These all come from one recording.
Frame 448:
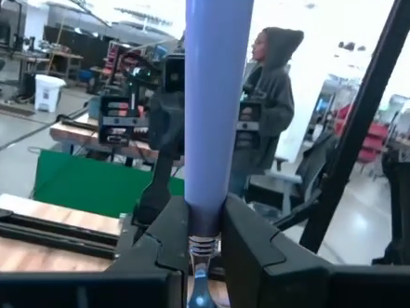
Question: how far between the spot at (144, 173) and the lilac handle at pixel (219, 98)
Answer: My estimate is 1.57 m.

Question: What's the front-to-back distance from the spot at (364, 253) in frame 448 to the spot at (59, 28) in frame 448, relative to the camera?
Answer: About 1.59 m.

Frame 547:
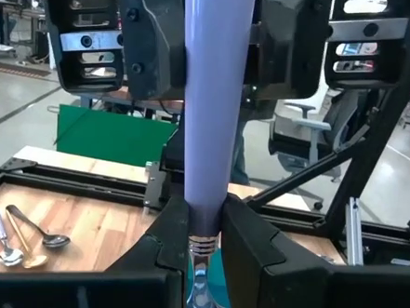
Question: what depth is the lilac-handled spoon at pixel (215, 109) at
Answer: It's roughly 0.09 m from the lens.

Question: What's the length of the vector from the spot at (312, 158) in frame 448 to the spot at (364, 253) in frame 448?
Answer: Just about 1.51 m.

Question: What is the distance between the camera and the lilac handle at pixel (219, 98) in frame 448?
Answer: About 0.08 m.

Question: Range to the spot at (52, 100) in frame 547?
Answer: Estimated at 3.81 m.

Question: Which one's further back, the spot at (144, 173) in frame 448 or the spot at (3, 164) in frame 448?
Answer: The spot at (3, 164) in frame 448 is the more distant one.

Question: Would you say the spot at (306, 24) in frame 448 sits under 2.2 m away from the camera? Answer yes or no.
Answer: No

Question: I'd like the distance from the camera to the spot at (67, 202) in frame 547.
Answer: Somewhere near 0.60 m.

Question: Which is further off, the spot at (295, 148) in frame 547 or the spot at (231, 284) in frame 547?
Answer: The spot at (295, 148) in frame 547 is more distant.

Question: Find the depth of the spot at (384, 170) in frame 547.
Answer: Approximately 3.95 m.

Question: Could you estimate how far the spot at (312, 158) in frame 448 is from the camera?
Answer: It's roughly 2.37 m from the lens.

